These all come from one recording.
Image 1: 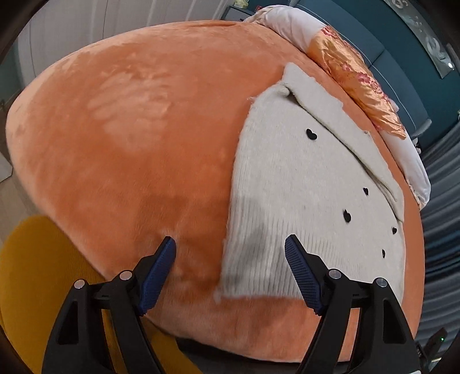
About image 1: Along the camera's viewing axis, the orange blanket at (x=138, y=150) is twelve centimetres out.
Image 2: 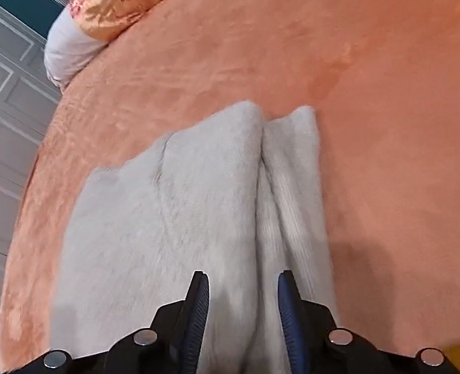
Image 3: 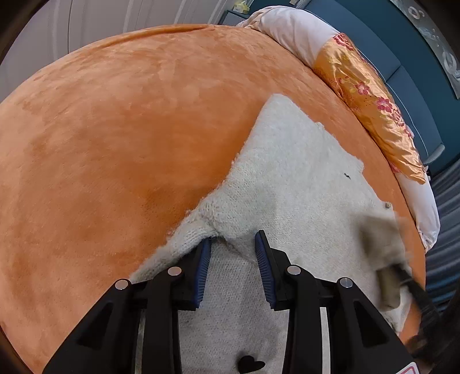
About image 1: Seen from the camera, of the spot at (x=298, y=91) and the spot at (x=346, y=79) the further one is the spot at (x=346, y=79).
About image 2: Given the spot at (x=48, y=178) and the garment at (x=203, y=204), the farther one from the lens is the spot at (x=48, y=178).
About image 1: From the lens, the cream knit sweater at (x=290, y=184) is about seventeen centimetres away.
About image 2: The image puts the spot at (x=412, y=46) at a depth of twenty-two centimetres.
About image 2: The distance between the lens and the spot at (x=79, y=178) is fifty-three centimetres.
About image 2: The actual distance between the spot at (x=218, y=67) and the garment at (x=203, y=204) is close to twenty-six centimetres.
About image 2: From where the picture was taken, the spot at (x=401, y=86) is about twenty-one centimetres away.
